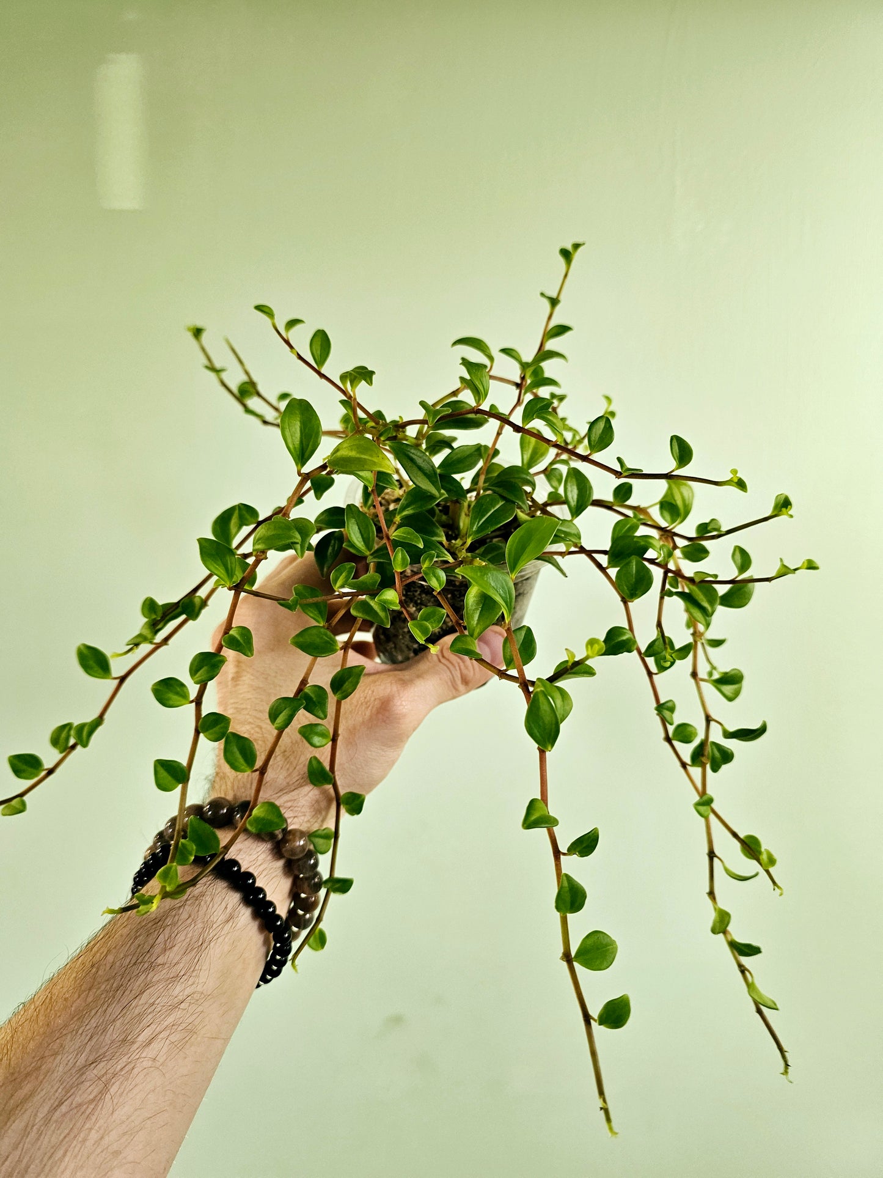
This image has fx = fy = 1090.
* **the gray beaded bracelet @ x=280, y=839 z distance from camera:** 43.2 centimeters
